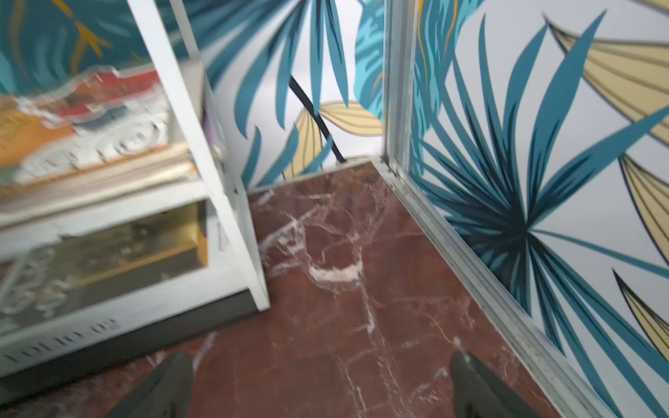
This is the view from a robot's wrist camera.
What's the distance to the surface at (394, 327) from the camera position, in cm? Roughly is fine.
31 centimetres
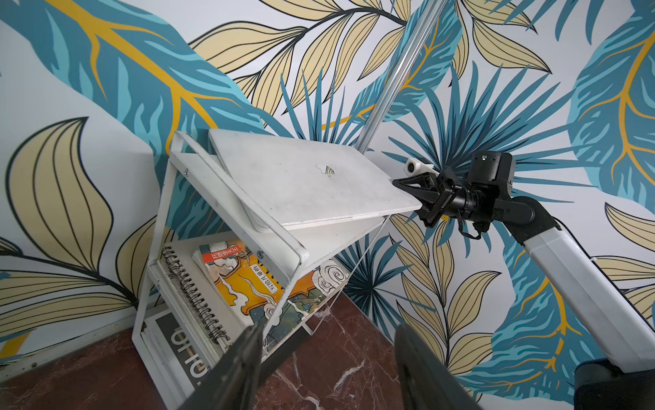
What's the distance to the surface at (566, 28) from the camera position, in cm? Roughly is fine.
49 centimetres
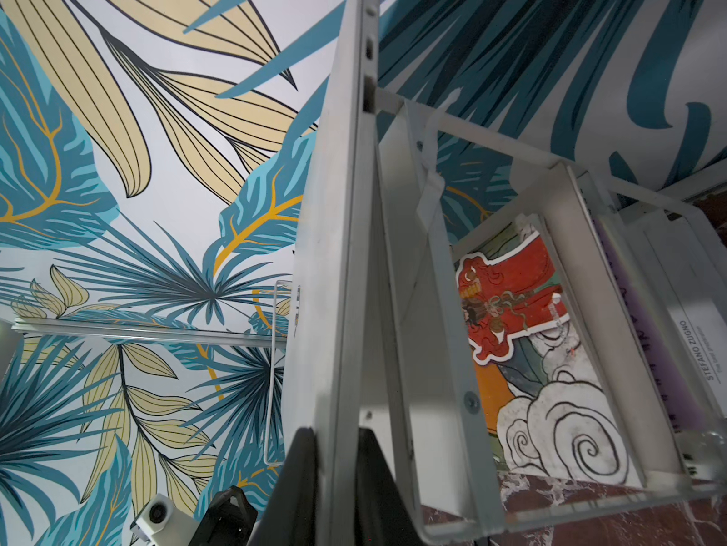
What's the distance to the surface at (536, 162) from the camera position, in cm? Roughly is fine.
25 centimetres
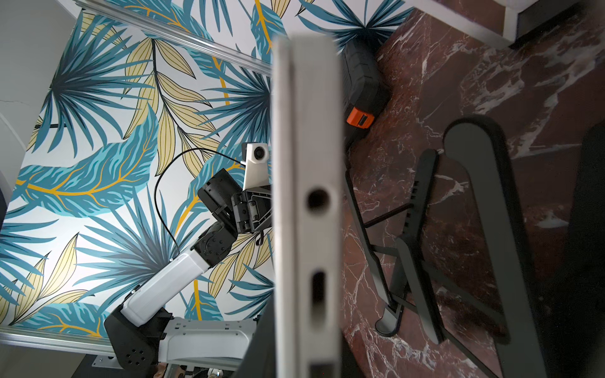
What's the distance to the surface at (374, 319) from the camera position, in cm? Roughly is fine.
35 centimetres
